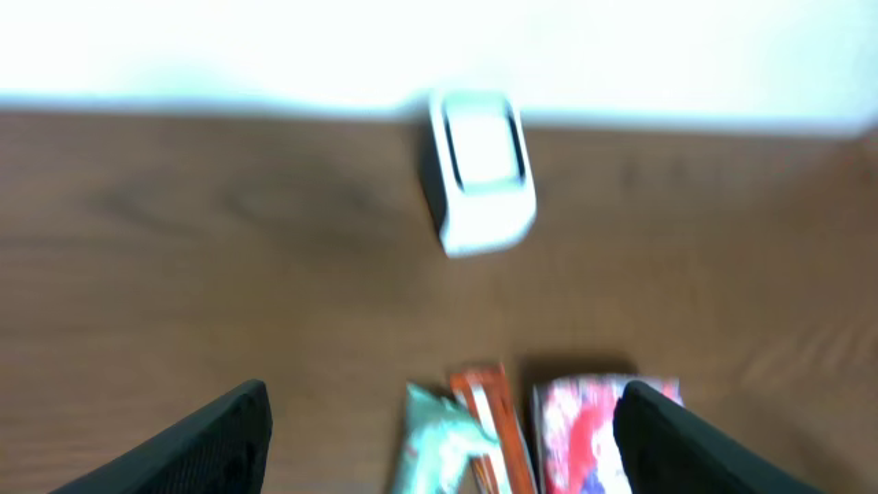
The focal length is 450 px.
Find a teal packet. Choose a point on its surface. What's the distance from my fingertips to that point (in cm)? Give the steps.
Where the fingertips would meet: pixel (438, 405), depth ≈ 9.5 cm
Teal packet: pixel (446, 438), depth ≈ 31.2 cm
Ahead = object depth - fingertip depth = 31.2 - 9.5 = 21.7 cm
Right of the fingertips ≈ 0.3 cm
Down from the fingertips ≈ 10.0 cm
Total distance = √(ahead² + right² + down²) = √(21.7² + 0.3² + 10.0²) = 23.9 cm
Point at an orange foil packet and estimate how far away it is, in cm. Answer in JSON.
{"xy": [480, 384], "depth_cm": 37.6}
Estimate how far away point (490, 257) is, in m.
0.446
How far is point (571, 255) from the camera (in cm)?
47.8
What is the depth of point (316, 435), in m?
0.333
